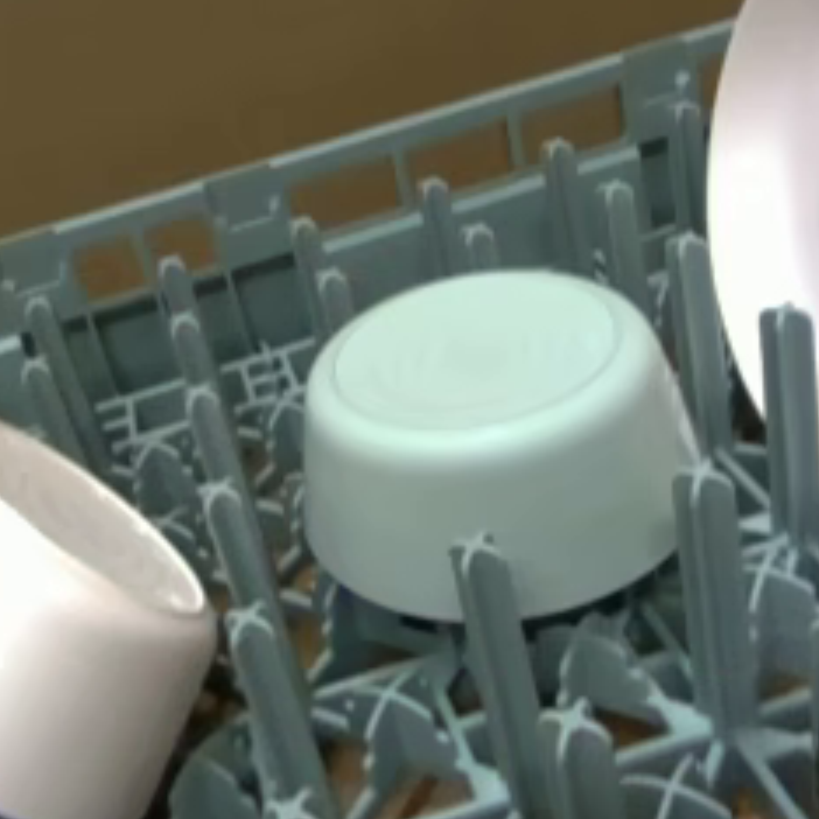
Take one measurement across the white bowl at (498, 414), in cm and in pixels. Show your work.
Physical size ≈ 10.2 cm
Edge pixels: (306, 444), (694, 444)
Size in the image = 694 - 306 = 388 px
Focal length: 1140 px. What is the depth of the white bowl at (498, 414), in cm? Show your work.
Depth = focal length * physical size / size in the image = 1140 * 10.2 / 388 = 30.0 cm
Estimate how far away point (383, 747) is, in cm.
29.7
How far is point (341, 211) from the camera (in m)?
0.515
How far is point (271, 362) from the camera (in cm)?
49.9
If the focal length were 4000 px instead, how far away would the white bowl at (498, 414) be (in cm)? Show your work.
Depth = focal length * physical size / size in the image = 4000 * 10.2 / 388 = 105.2 cm
